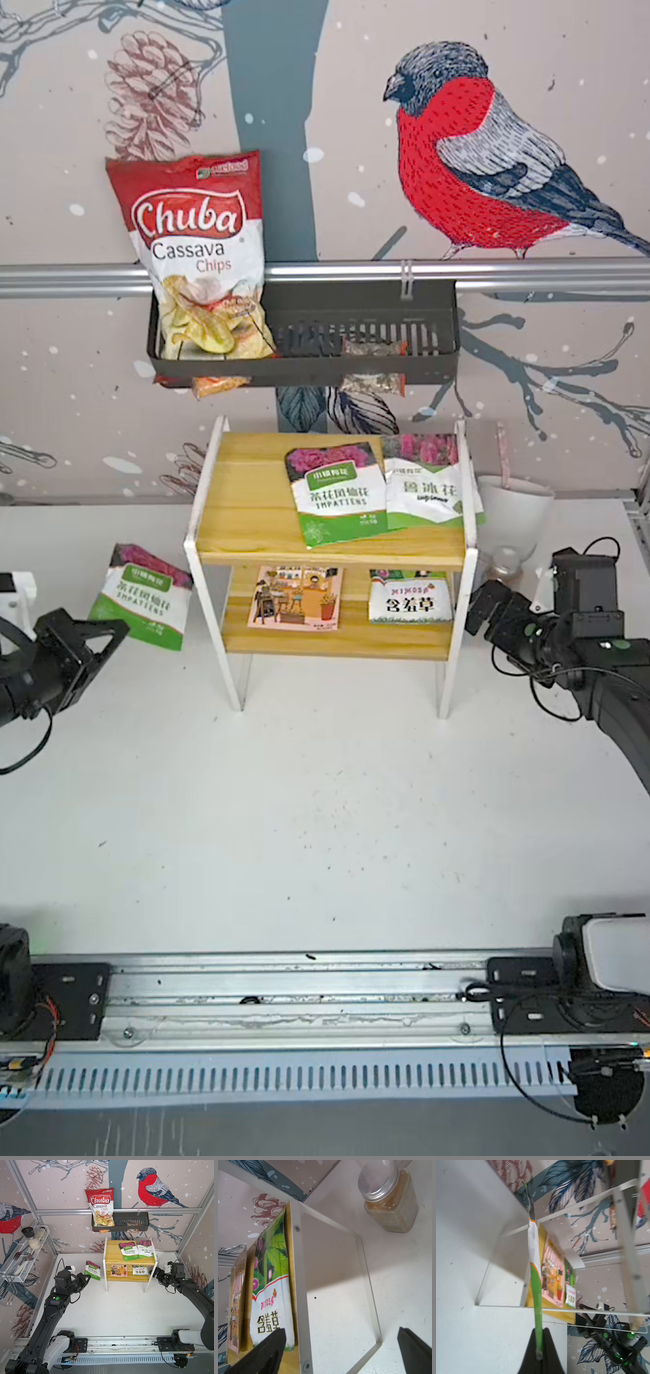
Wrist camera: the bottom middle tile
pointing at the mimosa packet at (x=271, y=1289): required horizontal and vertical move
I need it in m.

Left 0.078 meters / up 0.007 meters.

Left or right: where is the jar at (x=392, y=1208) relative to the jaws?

Right.

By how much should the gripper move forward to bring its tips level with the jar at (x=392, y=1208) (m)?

Roughly 0.095 meters.

